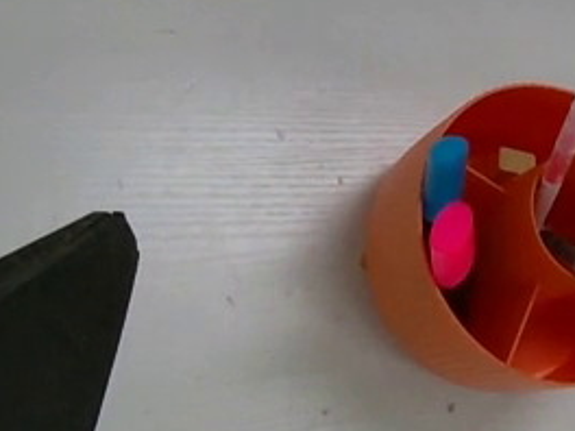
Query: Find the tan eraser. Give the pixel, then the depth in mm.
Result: [517, 162], 405 mm
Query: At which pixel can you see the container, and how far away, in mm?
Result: [458, 331], 372 mm
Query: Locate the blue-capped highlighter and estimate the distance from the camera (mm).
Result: [445, 173], 368 mm
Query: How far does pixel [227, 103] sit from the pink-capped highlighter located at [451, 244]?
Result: Straight line: 166 mm.
